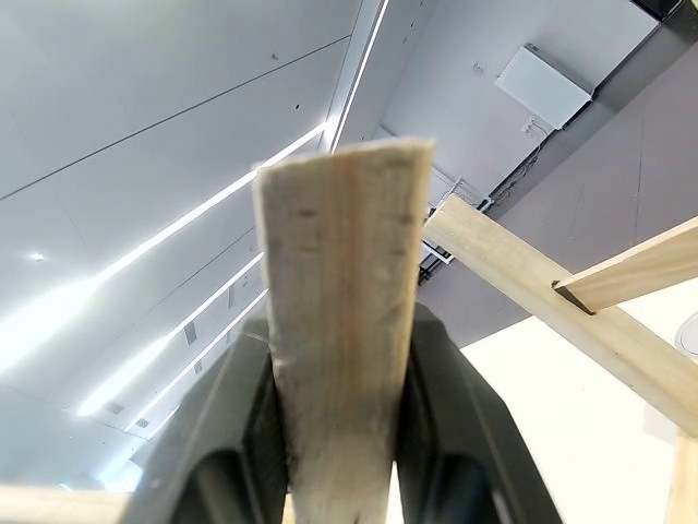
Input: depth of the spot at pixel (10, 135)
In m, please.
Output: about 1.535 meters
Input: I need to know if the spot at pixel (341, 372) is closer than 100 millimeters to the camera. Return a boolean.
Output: true
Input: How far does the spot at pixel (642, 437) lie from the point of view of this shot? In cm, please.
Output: about 25.2 centimeters
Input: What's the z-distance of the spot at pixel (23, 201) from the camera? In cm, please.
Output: about 177.3 centimeters
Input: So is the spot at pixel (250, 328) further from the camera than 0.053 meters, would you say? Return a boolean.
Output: true
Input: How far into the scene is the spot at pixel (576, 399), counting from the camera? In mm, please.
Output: about 338 millimeters
